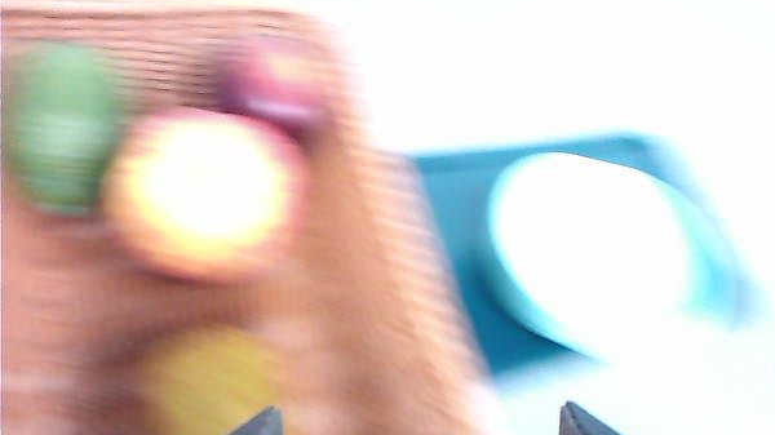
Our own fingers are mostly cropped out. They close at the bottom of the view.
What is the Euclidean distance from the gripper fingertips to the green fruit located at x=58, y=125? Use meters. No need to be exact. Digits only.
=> 0.22
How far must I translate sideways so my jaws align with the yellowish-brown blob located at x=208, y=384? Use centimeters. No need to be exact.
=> left 8
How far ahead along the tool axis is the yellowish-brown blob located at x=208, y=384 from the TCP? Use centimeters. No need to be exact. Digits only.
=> 9
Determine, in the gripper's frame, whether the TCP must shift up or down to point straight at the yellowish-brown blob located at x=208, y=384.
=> down
